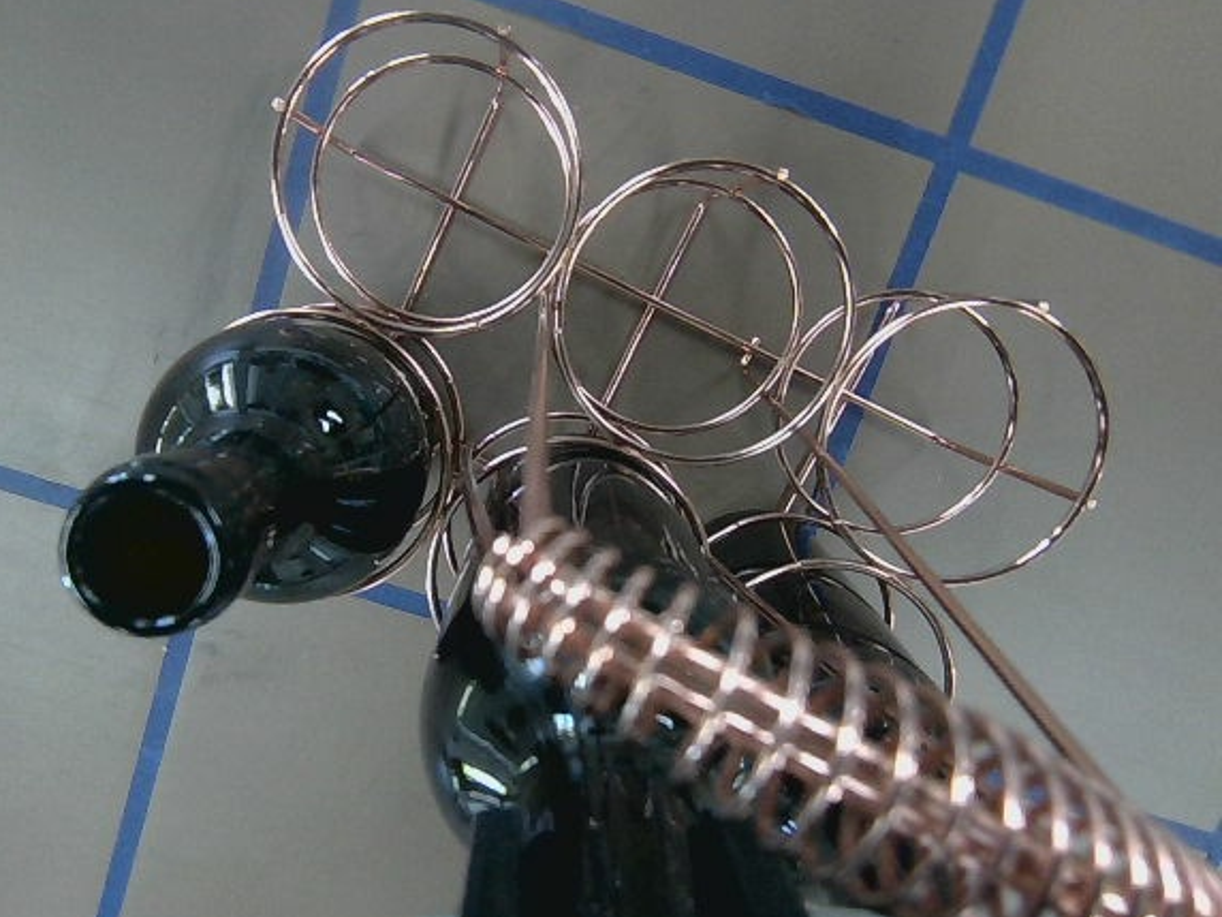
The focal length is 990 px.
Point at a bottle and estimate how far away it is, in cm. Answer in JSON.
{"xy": [274, 482], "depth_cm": 18.6}
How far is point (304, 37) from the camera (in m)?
0.368
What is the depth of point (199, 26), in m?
0.367
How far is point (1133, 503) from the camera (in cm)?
41.1
